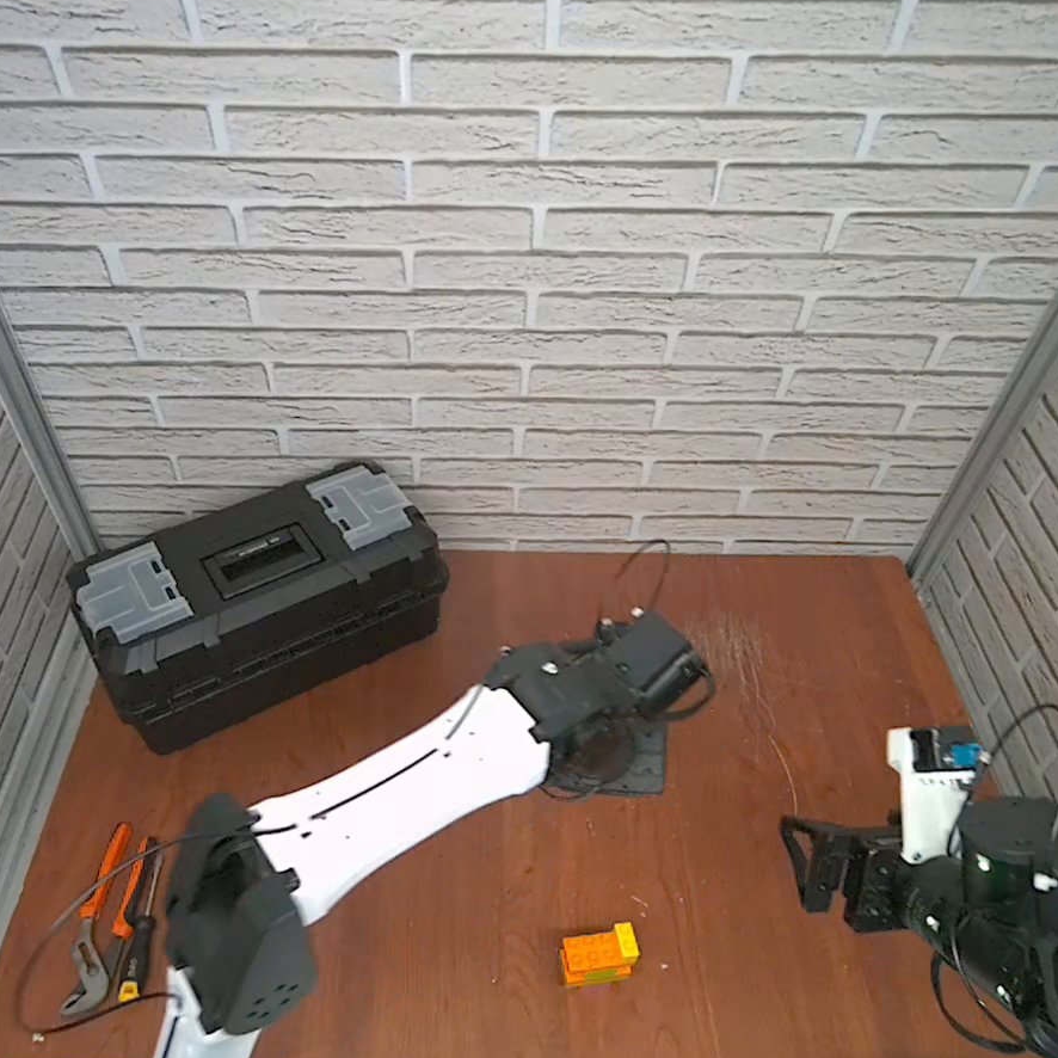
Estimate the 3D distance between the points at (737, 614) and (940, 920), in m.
0.675
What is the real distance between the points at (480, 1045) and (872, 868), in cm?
42.8
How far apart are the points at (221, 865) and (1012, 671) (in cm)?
99.9
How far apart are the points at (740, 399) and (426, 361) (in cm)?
39.0
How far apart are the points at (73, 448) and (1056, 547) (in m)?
1.200
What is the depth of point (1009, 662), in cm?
107.2
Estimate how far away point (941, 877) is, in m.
0.563
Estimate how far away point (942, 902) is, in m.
0.549
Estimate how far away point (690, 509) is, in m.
1.208
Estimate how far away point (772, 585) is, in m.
1.222
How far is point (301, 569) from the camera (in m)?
0.983
